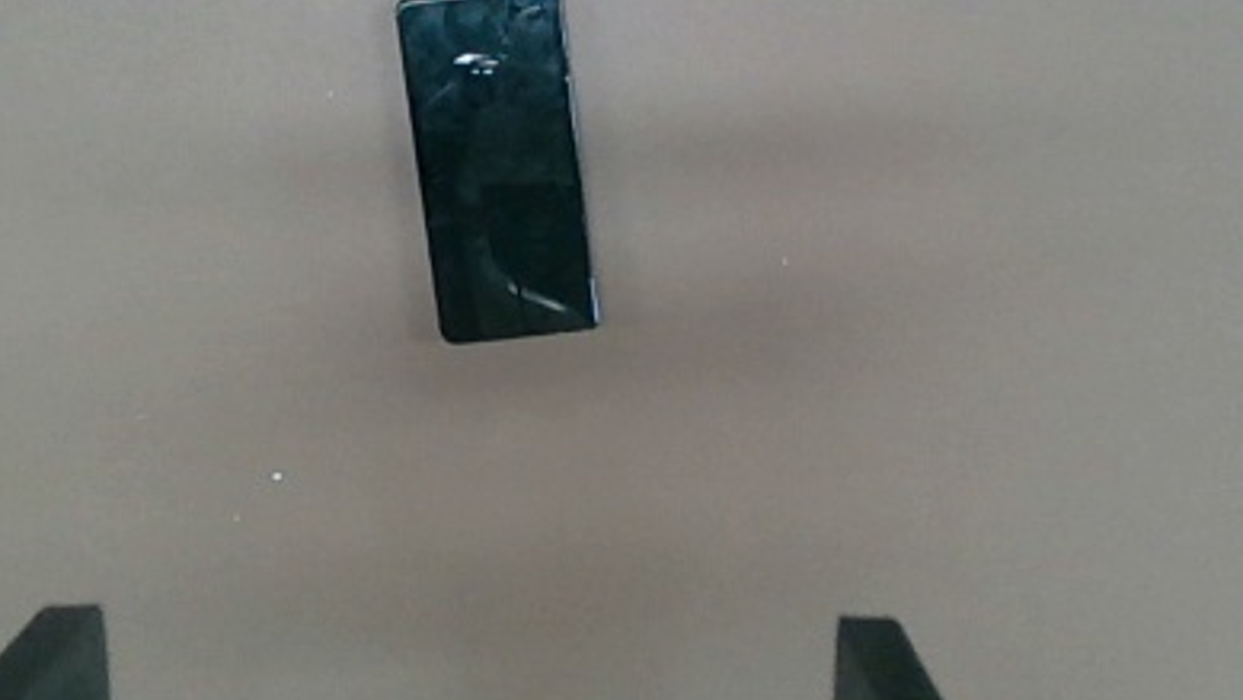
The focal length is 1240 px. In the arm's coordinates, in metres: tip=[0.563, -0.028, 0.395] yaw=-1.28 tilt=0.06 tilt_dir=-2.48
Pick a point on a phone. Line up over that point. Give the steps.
Phone: pixel (480, 52)
Spot straight below the gripper: (510, 175)
Offset right in the picture ≈ -0.012 m
Offset up in the picture ≈ 0.056 m
Picture right, in the arm's axes = (cos(yaw), sin(yaw)) = (cos(-1.28), sin(-1.28)) = (0.287, -0.958)
Picture up, in the arm's axes = (-sin(yaw), cos(yaw)) = (0.958, 0.287)
Move = offset right · picture right + offset up · picture up = -0.012 · (0.287, -0.958) + 0.056 · (0.958, 0.287) = (0.050, 0.028) m
Goal = tip + move = (0.563, -0.028) + (0.050, 0.028) = (0.613, 0.000) m
Length of the move = √(0.050² + 0.028²) = 0.057 m
Lined up to begin with (within 0.02 m)? 0.057 ≥ 0.02, so no
